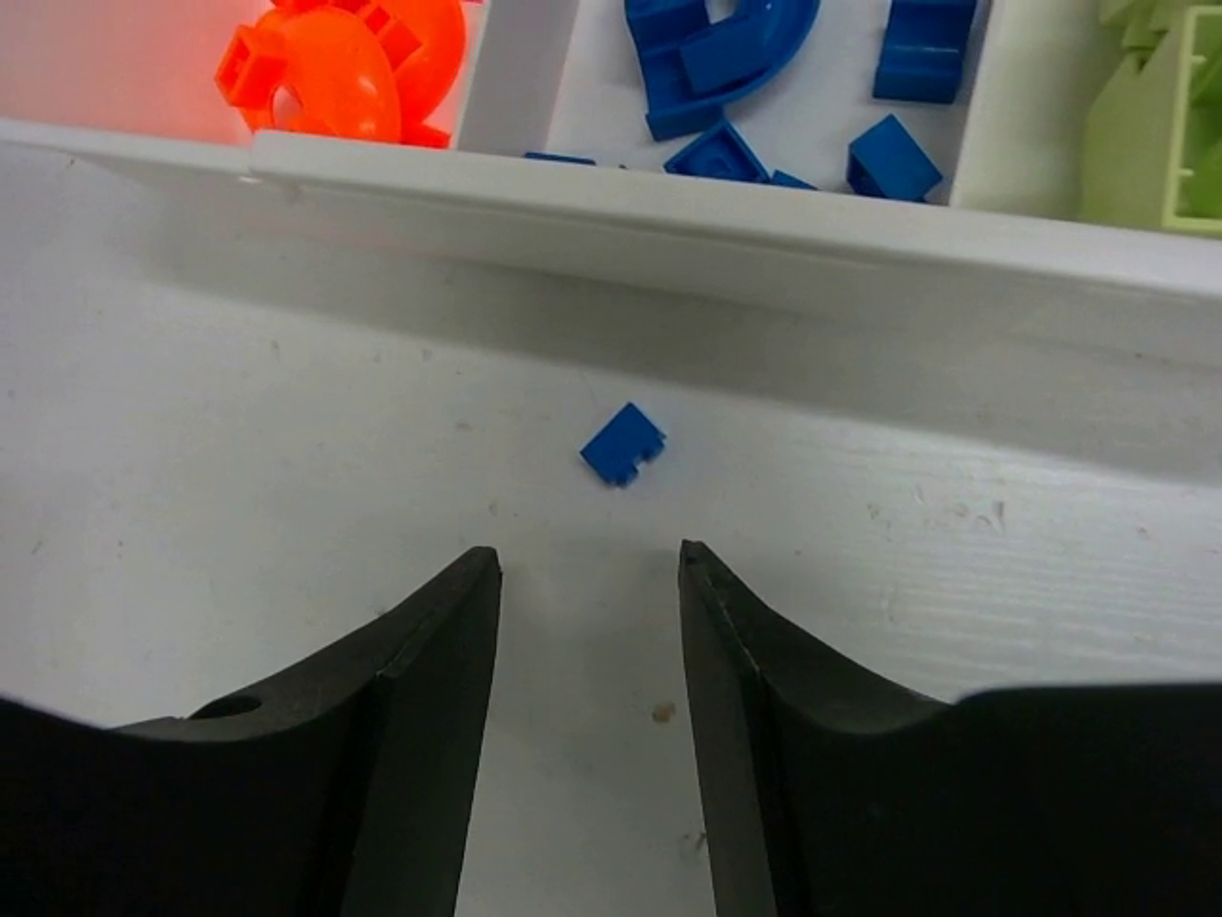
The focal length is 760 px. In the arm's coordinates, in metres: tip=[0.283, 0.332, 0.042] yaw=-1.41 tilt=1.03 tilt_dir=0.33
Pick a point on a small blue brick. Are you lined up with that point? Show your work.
Small blue brick: pixel (631, 440)
Where the gripper would land, going straight down: (612, 561)
Gap right in the image ≈ 0.007 m
Gap up in the image ≈ 0.025 m
Image right, in the arm's axes = (cos(yaw), sin(yaw)) = (cos(-1.41), sin(-1.41)) = (0.160, -0.987)
Image up, in the arm's axes = (-sin(yaw), cos(yaw)) = (0.987, 0.160)
Move = gap right × image right + gap up × image up = 0.007 × (0.160, -0.987) + 0.025 × (0.987, 0.160) = (0.026, -0.003) m
New position = tip + move = (0.283, 0.332) + (0.026, -0.003) = (0.309, 0.329) m
Distance to move = √(0.026² + (-0.003)²) = 0.026 m
Lined up (within 0.02 m)? 0.026 ≥ 0.02, so no
